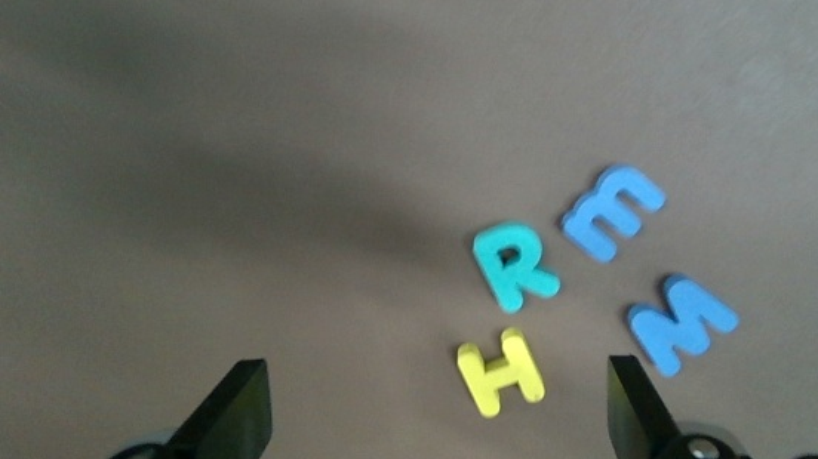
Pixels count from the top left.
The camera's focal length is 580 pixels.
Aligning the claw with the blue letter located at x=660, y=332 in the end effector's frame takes 87 millimetres to the right and 22 millimetres down.
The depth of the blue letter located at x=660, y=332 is 237 millimetres.
